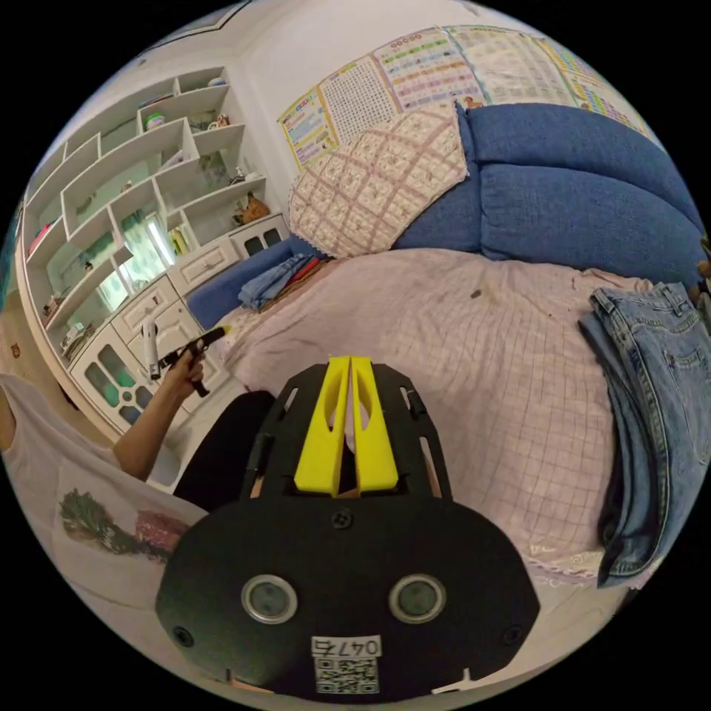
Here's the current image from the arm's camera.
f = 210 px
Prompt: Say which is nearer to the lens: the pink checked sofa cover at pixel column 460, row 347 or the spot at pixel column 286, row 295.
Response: the pink checked sofa cover at pixel column 460, row 347

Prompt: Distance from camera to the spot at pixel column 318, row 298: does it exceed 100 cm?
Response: no

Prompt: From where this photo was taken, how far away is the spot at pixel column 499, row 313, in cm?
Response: approx. 44 cm

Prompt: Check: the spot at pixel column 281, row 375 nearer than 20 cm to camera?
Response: no

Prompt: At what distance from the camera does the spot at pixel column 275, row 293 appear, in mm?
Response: approx. 1094 mm

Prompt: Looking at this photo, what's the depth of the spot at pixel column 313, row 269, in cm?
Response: approx. 119 cm

